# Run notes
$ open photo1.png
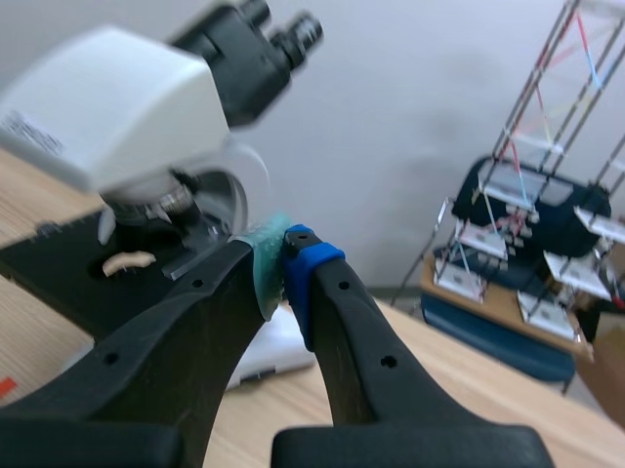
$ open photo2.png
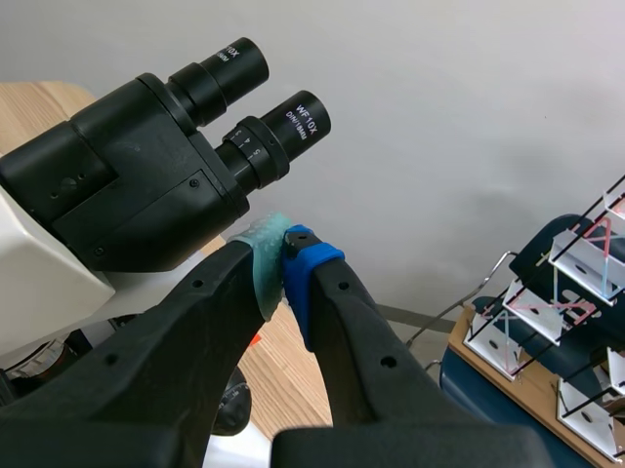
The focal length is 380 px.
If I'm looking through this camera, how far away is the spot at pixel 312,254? 11 cm
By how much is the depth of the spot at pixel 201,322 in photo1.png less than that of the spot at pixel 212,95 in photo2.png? 12 cm
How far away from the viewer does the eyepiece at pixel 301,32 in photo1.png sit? 31 cm
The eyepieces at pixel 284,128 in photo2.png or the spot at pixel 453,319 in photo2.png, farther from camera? the spot at pixel 453,319 in photo2.png
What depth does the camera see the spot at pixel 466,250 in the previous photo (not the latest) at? 126 cm
